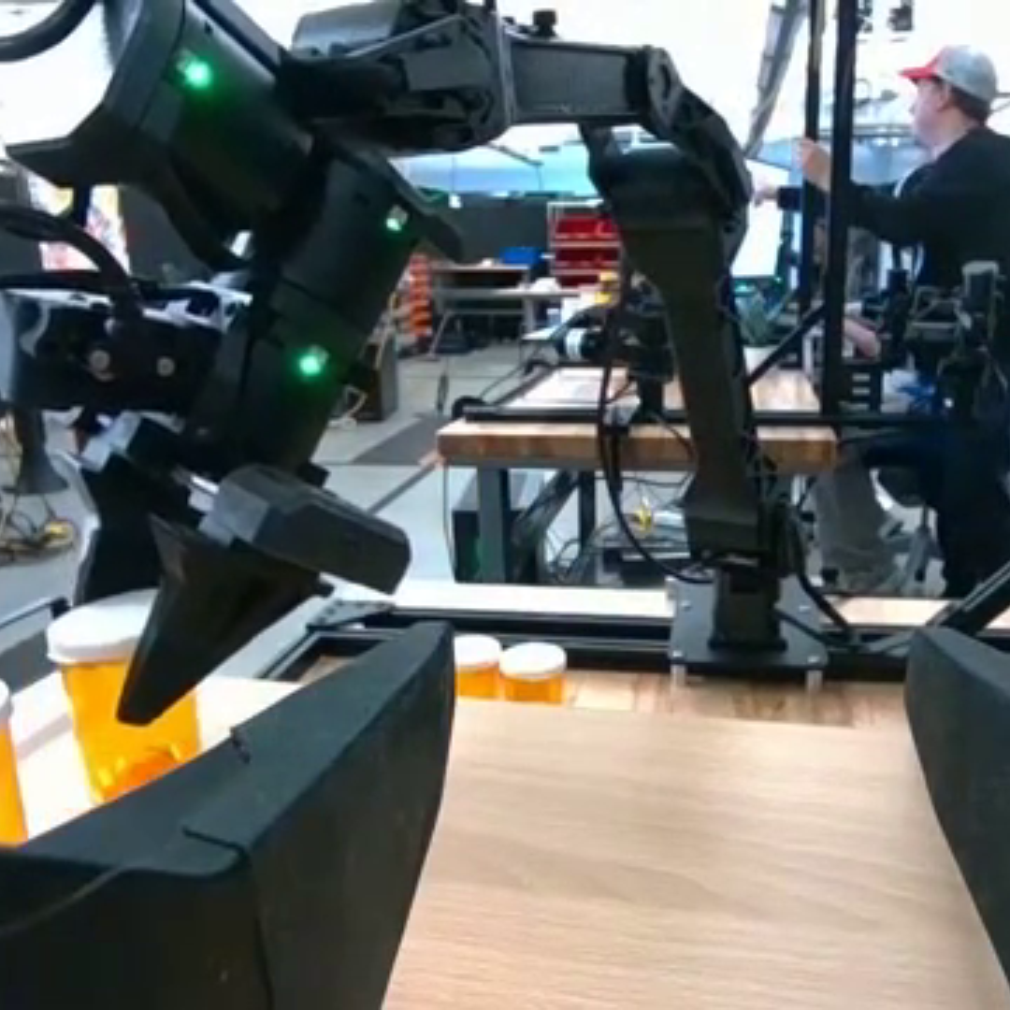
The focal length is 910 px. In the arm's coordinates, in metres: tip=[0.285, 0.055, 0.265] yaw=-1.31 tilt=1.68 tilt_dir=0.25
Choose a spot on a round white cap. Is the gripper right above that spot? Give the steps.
Round white cap: pixel (91, 635)
Where the gripper would land: below the picture
Offset right in the picture ≈ -0.189 m
Offset up in the picture ≈ 0.186 m
Picture right, in the arm's axes = (cos(yaw), sin(yaw)) = (cos(-1.31), sin(-1.31)) = (0.258, -0.966)
Picture up, in the arm's axes = (-sin(yaw), cos(yaw)) = (0.966, 0.258)
Move = offset right * picture right + offset up * picture up = -0.189 * (0.258, -0.966) + 0.186 * (0.966, 0.258) = (0.131, 0.231) m
New position = tip + move = (0.285, 0.055) + (0.131, 0.231) = (0.416, 0.286) m
Distance to move = sqrt(0.131^2 + 0.231^2) = 0.266 m
Lined up (within 0.02 m)? 0.266 >= 0.02, so no
